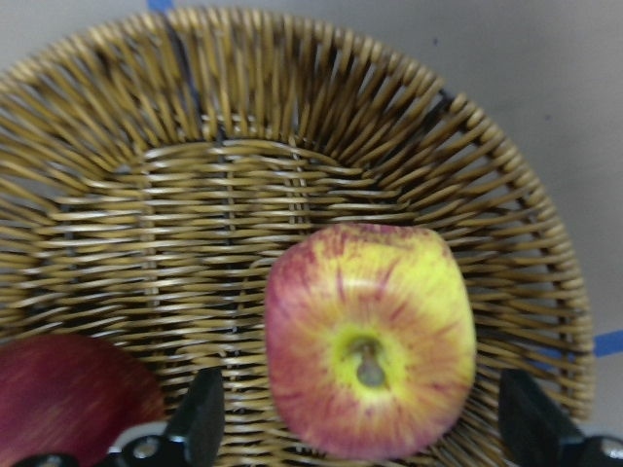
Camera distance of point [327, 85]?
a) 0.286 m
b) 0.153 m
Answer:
b)
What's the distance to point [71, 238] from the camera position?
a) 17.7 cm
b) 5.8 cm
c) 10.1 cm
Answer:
a)
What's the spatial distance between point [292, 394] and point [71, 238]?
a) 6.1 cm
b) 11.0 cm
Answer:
b)
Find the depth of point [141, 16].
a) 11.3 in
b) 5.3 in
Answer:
b)
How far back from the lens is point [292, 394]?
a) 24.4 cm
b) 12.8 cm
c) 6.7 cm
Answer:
b)
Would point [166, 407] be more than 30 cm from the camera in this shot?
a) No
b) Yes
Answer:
a)
